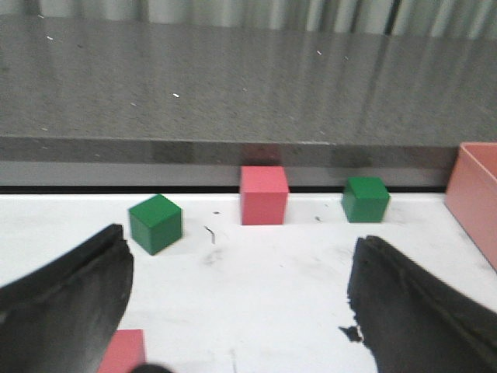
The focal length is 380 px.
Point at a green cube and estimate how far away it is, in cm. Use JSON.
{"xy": [156, 221], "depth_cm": 46.0}
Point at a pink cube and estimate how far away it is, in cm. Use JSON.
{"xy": [262, 184], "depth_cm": 51.5}
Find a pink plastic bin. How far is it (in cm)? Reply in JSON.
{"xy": [471, 189], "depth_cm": 53.6}
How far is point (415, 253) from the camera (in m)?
0.51
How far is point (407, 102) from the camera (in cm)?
69.2
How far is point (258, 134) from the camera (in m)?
0.56
